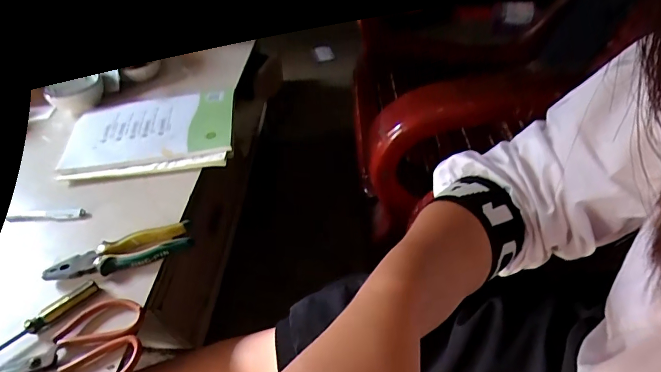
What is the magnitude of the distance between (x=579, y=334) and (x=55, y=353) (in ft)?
1.90

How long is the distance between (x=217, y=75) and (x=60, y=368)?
73.9 centimetres

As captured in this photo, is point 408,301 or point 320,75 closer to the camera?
point 408,301

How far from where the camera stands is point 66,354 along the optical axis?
0.45 metres

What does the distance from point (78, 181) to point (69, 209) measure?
0.05m

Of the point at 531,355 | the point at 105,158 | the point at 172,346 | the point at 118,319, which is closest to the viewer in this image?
the point at 531,355

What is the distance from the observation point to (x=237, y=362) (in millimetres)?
497

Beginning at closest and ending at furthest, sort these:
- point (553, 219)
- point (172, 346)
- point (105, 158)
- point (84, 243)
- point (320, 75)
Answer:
point (553, 219) → point (84, 243) → point (105, 158) → point (172, 346) → point (320, 75)

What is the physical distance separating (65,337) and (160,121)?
0.42 meters

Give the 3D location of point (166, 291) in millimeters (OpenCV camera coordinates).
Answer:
(-300, 193, 705)

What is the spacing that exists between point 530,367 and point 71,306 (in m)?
0.54

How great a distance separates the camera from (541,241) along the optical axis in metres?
0.30

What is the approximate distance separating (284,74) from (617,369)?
178.4 cm

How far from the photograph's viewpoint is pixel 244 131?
1278mm

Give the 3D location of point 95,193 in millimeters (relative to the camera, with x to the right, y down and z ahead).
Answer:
(-379, 13, 622)

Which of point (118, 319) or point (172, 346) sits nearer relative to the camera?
point (118, 319)

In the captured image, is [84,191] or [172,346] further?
[172,346]

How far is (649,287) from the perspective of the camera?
8.38 inches

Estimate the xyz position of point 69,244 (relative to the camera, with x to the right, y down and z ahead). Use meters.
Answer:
(-0.403, 0.091, 0.596)

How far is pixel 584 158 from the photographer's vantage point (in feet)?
0.85

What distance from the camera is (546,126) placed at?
0.33m

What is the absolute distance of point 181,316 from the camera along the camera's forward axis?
28.95 inches

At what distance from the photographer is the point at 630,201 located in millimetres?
249
